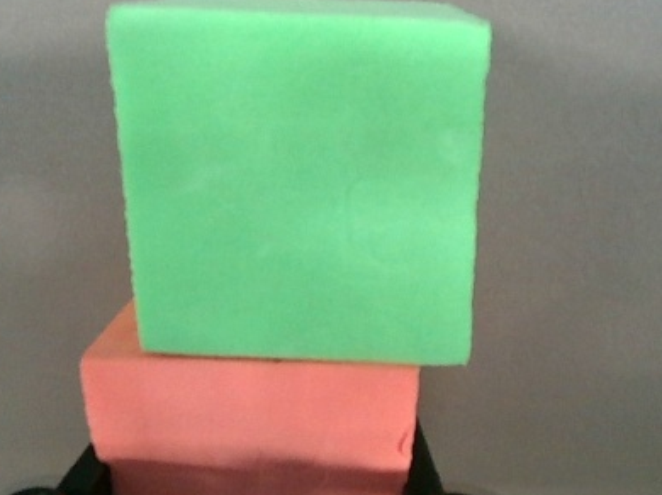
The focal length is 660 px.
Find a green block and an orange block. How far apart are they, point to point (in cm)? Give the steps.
Green block: pixel (301, 185), depth ~ 10.1 cm
Orange block: pixel (248, 470), depth ~ 12.0 cm
Difference across the image ~ 5.2 cm
Depth difference = 12.0 - 10.1 = 1.9 cm
Straight-line distance = sqrt(difference across the image**2 + depth difference**2) = sqrt(5.2**2 + 1.9**2) = 5.5 cm
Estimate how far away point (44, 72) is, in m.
0.160
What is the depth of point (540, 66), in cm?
15.2
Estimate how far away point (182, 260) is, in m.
0.108
